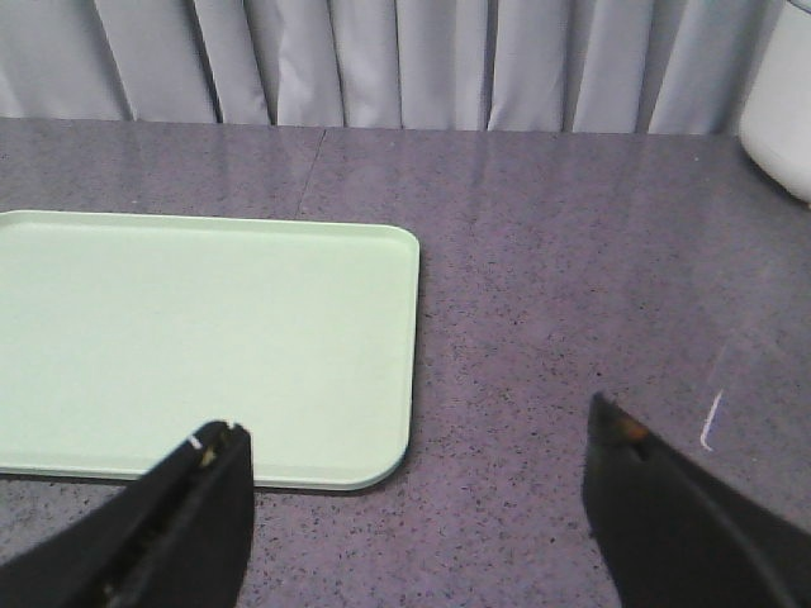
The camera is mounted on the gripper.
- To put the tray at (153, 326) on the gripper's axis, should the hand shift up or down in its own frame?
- You'd move down.
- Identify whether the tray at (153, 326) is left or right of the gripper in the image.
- Left for the tray at (153, 326).
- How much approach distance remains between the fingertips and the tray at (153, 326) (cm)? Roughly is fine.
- Estimated 30 cm.
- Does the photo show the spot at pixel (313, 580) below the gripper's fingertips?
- Yes.
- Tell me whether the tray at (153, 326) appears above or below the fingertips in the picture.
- In the picture, the tray at (153, 326) is above the fingertips.
